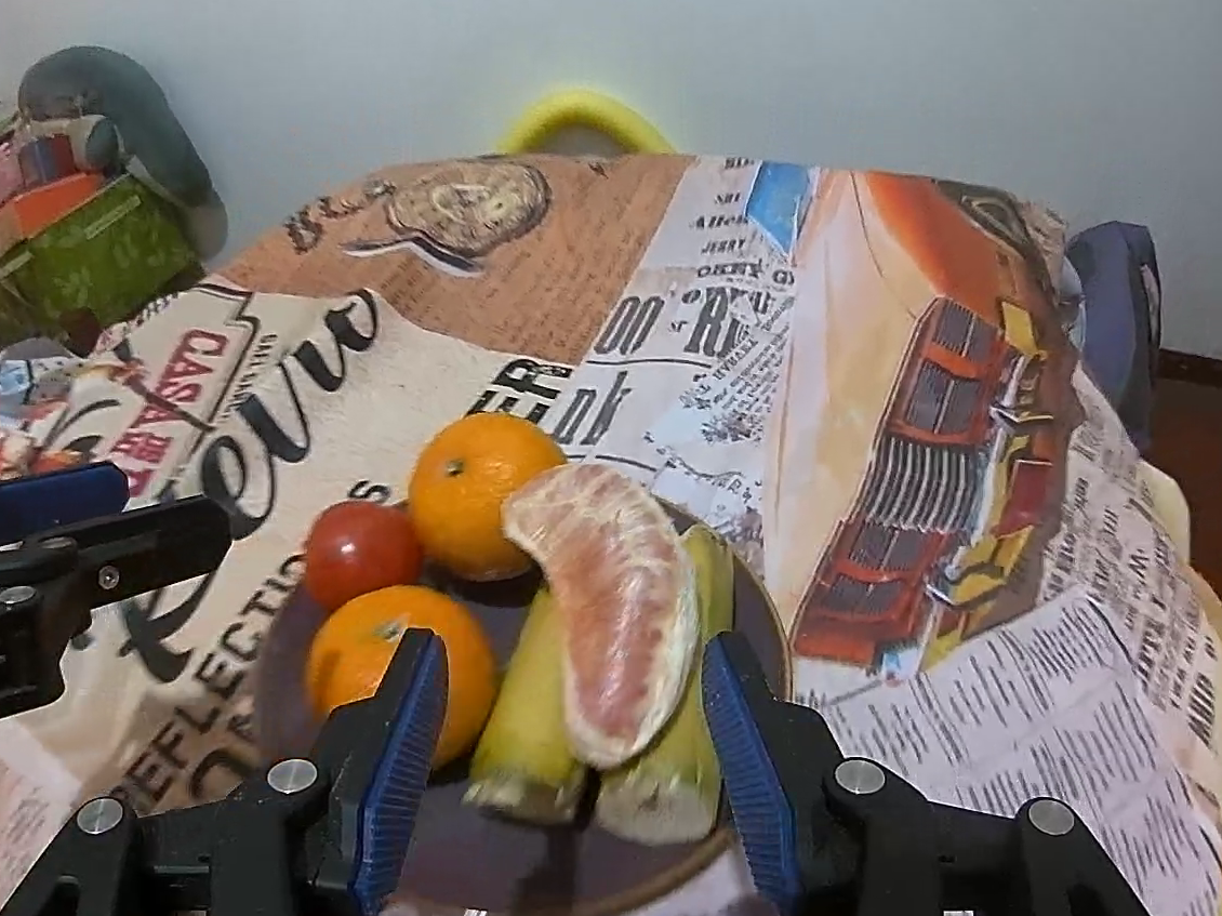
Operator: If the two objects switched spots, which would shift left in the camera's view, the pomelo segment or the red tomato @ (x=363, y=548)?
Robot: the pomelo segment
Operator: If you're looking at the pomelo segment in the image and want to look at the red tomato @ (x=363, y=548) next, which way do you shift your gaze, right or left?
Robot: left
